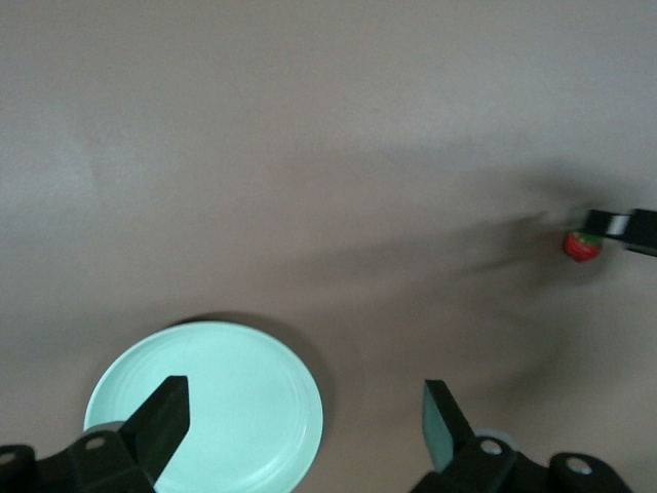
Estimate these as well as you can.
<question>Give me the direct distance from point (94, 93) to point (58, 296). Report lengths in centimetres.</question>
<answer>17cm</answer>
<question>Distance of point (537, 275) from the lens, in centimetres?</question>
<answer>40cm</answer>
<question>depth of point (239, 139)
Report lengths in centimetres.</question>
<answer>33cm</answer>
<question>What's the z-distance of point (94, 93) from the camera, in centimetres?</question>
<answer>30cm</answer>
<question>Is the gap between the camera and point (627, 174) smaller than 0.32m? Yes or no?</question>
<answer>No</answer>
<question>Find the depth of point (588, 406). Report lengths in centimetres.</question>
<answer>45cm</answer>
